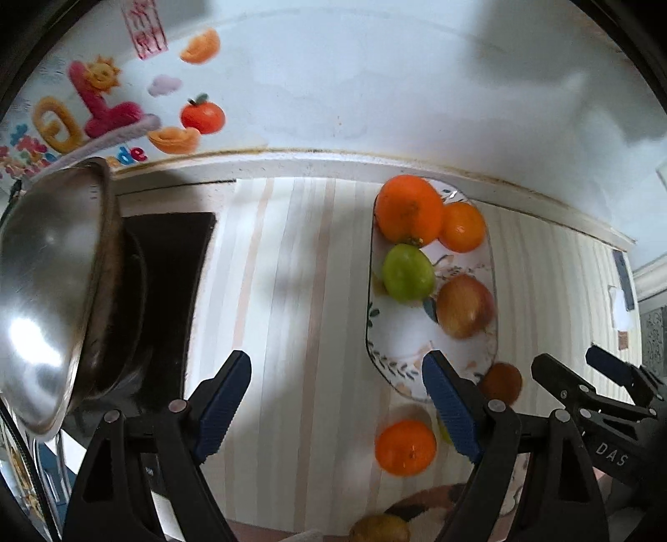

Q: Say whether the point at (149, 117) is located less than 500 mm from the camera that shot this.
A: Yep.
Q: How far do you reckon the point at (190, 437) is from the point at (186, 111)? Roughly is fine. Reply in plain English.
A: About 329 mm, straight-line.
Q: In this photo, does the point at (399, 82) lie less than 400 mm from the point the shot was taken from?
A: Yep.
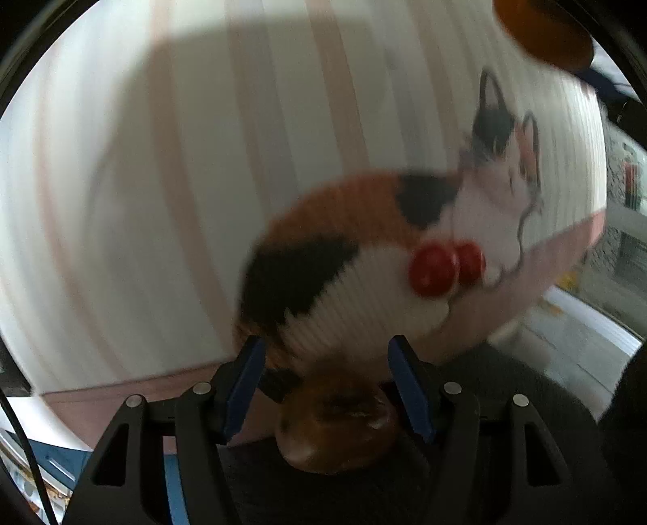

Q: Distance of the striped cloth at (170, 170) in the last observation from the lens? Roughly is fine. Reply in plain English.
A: I'd estimate 77 mm.
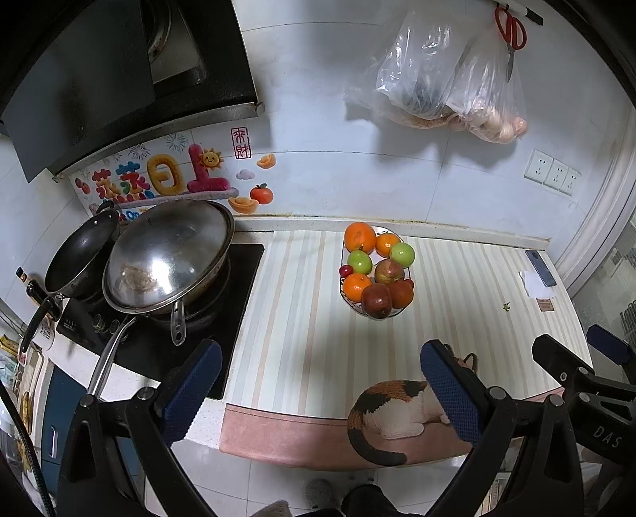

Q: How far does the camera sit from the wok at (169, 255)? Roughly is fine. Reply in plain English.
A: The camera is 369 mm from the wok at (169, 255).
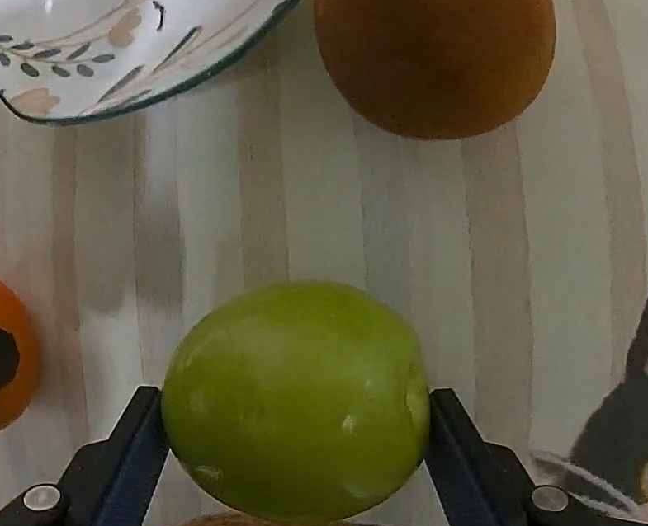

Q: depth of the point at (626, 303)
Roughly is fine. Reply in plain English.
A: Somewhere near 117 mm.
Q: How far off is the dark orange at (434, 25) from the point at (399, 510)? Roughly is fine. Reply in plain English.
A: approx 125 mm
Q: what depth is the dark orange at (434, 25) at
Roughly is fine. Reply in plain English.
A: It's about 87 mm away.
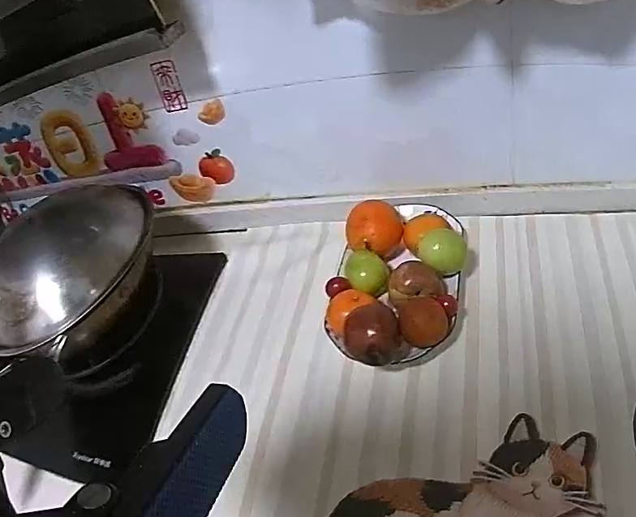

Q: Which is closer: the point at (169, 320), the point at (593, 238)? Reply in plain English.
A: That's the point at (593, 238).
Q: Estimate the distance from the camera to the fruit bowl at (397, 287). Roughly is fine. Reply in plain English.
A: The camera is 565 mm from the fruit bowl at (397, 287).
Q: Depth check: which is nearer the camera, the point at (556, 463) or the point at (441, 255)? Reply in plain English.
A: The point at (556, 463) is nearer the lens.
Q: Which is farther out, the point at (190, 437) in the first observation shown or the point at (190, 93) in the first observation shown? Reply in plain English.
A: the point at (190, 93) in the first observation shown
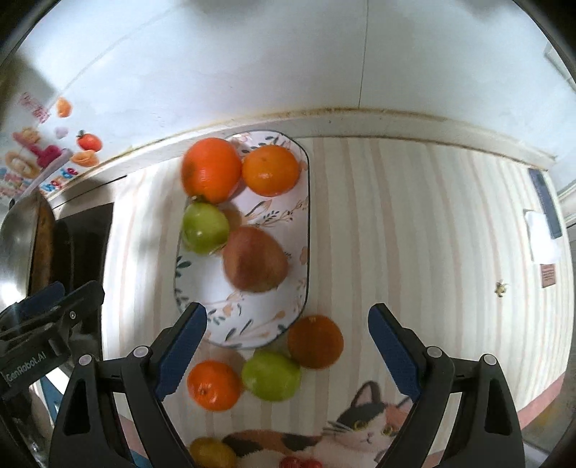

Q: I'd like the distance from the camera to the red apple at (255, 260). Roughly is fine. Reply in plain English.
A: Its depth is about 192 mm.
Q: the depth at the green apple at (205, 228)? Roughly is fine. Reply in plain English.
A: Roughly 225 mm from the viewpoint.
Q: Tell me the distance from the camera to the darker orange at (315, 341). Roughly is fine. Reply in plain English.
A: I'd say 187 mm.
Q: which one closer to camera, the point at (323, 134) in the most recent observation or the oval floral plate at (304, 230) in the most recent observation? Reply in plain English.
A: The oval floral plate at (304, 230) in the most recent observation sits closer.
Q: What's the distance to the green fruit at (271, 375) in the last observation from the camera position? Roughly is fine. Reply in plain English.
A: The depth is 183 mm.
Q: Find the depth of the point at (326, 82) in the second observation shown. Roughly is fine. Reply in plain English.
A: The point at (326, 82) in the second observation shown sits about 77 mm away.
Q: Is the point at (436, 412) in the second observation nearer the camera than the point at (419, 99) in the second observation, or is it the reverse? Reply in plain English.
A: The point at (436, 412) in the second observation is in front.
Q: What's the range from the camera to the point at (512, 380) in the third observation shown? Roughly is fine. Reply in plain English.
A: Estimated at 364 mm.
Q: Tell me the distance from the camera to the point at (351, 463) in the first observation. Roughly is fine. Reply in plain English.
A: The depth is 229 mm.
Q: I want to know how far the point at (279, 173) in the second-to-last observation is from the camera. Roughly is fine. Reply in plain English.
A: 753 mm.
